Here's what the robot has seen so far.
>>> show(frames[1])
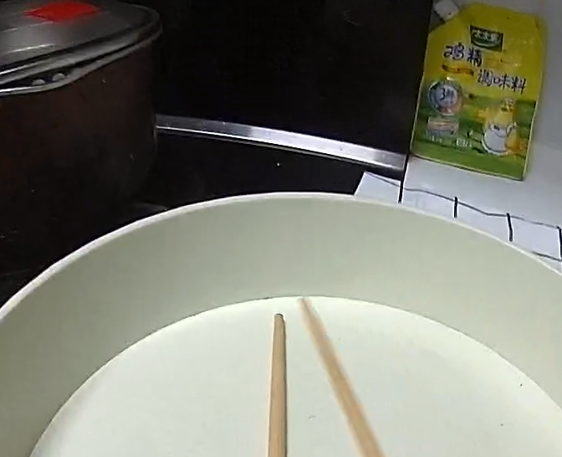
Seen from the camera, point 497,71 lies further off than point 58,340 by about 11.1 inches.
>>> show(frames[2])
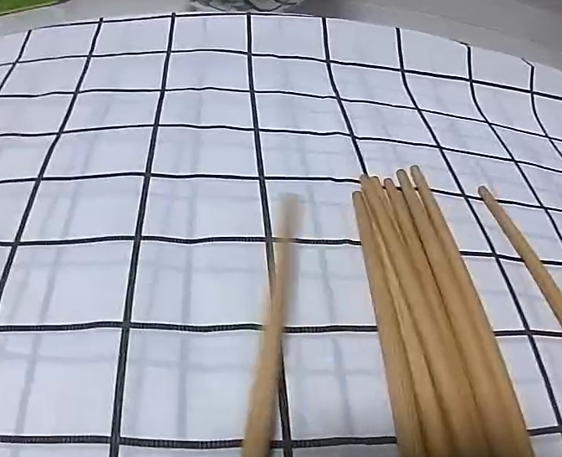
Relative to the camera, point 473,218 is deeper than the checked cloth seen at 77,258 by 1.8 inches.
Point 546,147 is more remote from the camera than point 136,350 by 5.5 inches.
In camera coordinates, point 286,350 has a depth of 6.0 inches.
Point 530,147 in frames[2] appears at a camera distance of 11.1 inches.
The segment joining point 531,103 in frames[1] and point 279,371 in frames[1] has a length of 16.2 inches.
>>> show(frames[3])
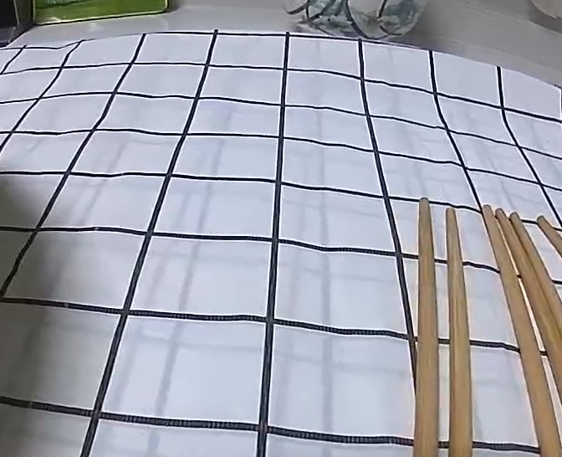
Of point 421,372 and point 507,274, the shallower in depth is point 421,372.
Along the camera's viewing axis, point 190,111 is 10.5 inches out.
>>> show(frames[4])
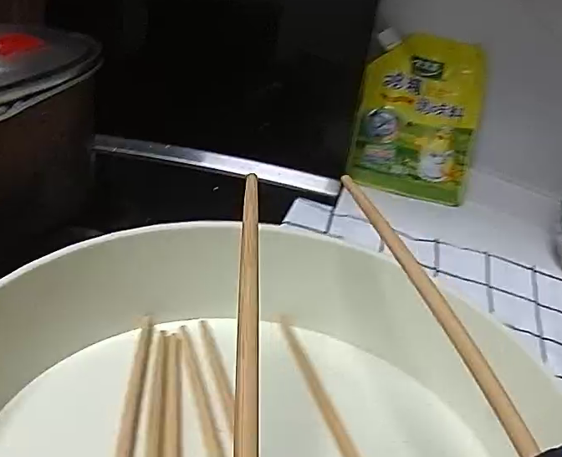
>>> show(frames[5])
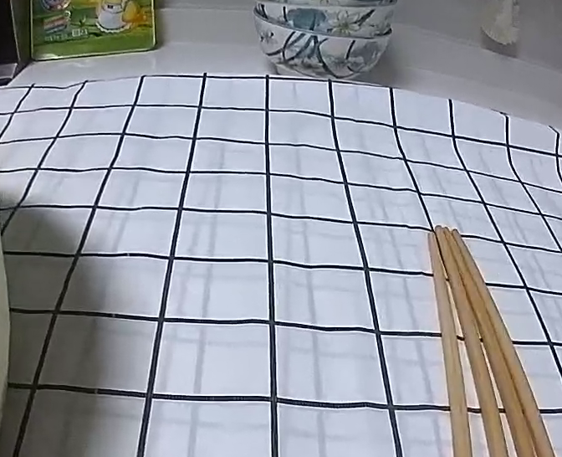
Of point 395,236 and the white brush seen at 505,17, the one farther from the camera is the white brush seen at 505,17.
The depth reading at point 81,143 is 12.4 inches.
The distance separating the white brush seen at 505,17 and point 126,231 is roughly 17.8 inches.
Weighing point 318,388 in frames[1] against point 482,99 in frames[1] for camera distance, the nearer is point 318,388 in frames[1].
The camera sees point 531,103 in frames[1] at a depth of 18.7 inches.
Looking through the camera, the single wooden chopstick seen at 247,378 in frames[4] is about 5.6 inches away.
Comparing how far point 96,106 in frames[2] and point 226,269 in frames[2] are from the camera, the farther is point 96,106 in frames[2].
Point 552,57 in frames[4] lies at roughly 18.7 inches from the camera.
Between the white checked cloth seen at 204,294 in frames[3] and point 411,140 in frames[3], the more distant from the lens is point 411,140 in frames[3].
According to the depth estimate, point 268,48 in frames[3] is 12.5 inches from the camera.
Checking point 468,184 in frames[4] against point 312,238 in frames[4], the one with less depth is point 312,238 in frames[4].
